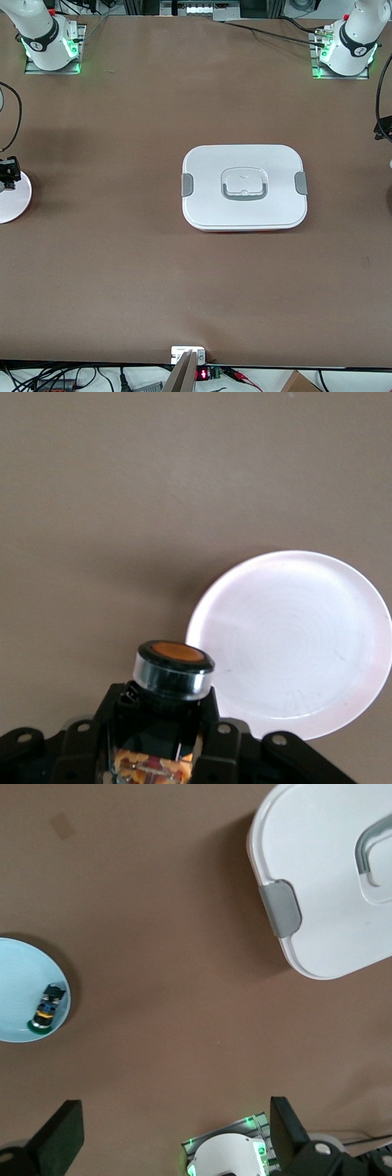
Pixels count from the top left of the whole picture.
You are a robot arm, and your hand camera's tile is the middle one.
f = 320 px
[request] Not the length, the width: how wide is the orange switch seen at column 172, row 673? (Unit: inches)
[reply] Roughly 1.3 in.
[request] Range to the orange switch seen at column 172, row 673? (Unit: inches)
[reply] That's 5.0 in.
